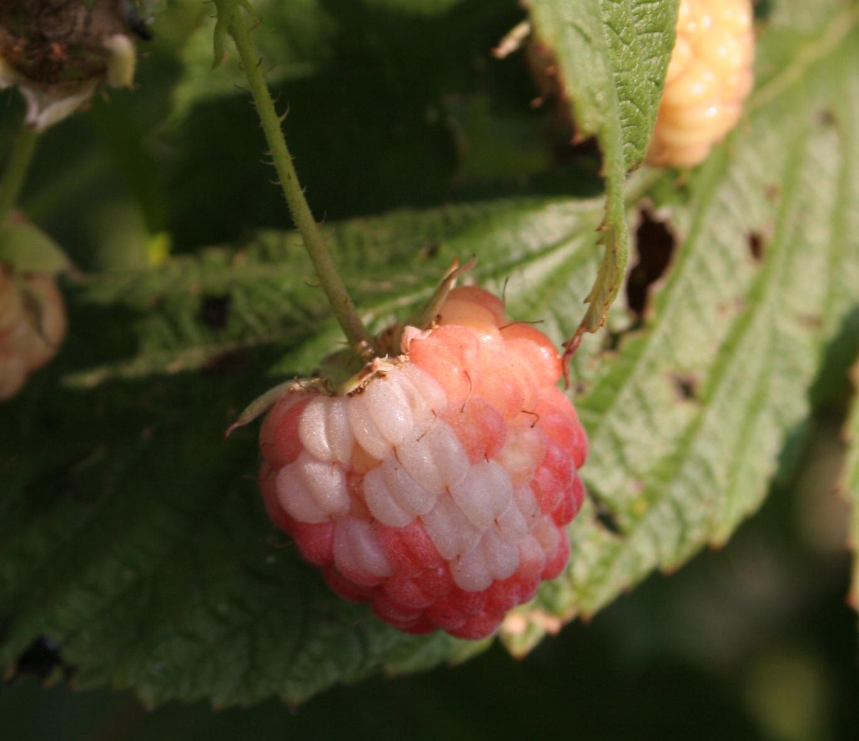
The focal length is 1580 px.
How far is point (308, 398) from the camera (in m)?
0.088
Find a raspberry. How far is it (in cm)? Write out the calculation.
Pixel: (434, 472)
Edge pixels: (329, 583), (553, 348)
Size in the image = sqrt((553 - 329)^2 + (583 - 348)^2) = 325 px
Real size ≈ 1.8 cm
Distance = focal length * real size / size in the image = 1580 * 1.8 / 325 = 8.8 cm
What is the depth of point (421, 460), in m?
0.086
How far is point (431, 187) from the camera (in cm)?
11.9
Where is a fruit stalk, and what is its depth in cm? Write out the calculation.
Pixel: (298, 194)
Edge pixels: (231, 19), (365, 359)
Size in the image = sqrt((365 - 231)^2 + (359 - 19)^2) = 365 px
Real size ≈ 2.0 cm
Distance = focal length * real size / size in the image = 1580 * 2.0 / 365 = 8.7 cm
